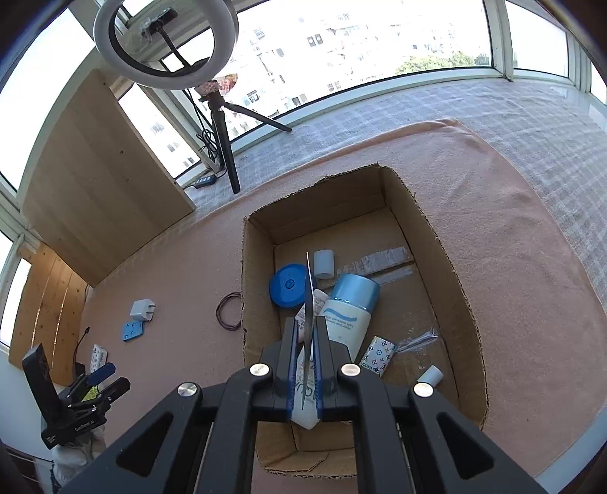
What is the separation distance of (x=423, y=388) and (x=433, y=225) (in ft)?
0.707

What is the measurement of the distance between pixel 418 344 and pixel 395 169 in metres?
0.229

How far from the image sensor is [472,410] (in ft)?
0.362

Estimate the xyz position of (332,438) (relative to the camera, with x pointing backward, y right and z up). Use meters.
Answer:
(-0.166, 0.025, -0.156)

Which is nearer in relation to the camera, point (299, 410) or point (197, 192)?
point (299, 410)

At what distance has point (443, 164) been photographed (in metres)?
0.262

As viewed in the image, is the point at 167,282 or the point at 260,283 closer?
the point at 260,283

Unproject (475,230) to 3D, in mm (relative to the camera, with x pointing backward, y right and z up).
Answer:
(-206, 188, 37)

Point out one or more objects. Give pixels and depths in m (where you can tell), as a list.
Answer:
- patterned sachet [376, 355]: 0.177 m
- small white cap [324, 263]: 0.240 m
- round blue lid [289, 284]: 0.240 m
- blue-capped white bottle [351, 312]: 0.191 m
- box [436, 246]: 0.159 m
- thin dark card [309, 304]

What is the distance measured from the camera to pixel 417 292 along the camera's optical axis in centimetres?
20.3

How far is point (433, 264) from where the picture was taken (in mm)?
174

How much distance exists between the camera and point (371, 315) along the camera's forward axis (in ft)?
0.646

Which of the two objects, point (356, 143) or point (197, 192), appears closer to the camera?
point (356, 143)

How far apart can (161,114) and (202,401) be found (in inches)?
21.24

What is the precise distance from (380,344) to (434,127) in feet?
1.156

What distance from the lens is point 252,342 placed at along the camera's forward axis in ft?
0.617

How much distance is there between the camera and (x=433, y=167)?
26.6 cm

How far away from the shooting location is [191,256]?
36.7cm
